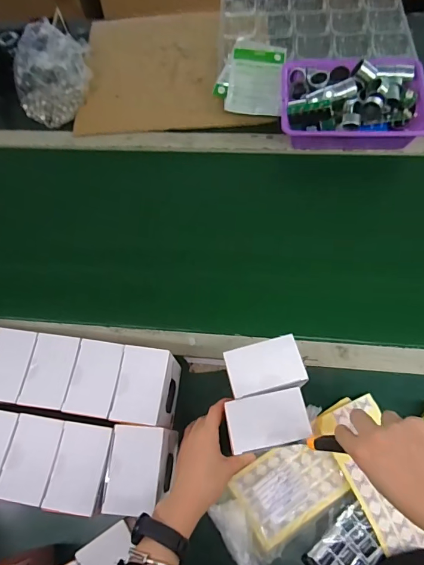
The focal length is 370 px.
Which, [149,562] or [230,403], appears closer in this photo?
[149,562]

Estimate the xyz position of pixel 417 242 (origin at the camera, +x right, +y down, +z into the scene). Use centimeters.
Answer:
(57.4, -11.1, 104.2)

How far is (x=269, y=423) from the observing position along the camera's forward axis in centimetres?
45.7

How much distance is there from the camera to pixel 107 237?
100.9cm

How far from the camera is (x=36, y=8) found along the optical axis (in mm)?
1226

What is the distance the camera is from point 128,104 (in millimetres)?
868

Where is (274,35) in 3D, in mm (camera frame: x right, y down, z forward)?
(150, -593, 893)

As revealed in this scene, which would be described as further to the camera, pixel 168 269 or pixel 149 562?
pixel 168 269

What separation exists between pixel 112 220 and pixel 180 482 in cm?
74.3

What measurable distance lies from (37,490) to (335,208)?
0.994 m

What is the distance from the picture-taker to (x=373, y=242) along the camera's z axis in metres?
1.095

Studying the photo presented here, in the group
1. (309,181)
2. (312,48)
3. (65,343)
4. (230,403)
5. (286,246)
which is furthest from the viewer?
(286,246)

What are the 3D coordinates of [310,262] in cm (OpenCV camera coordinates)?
(31.8, -6.5, 120.5)

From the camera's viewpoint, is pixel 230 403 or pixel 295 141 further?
pixel 295 141

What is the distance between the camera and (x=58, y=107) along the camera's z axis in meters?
0.854

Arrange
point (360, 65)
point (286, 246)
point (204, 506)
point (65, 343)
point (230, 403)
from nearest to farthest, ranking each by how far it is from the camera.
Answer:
1. point (204, 506)
2. point (230, 403)
3. point (65, 343)
4. point (360, 65)
5. point (286, 246)

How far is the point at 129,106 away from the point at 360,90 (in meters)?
0.504

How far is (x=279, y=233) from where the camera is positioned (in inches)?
46.45

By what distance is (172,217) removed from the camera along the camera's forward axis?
42.71 inches

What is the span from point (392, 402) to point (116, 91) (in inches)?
34.06

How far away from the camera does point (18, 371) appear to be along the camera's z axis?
0.509 metres

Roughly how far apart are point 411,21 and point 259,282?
788mm

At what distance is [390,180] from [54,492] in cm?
101.3
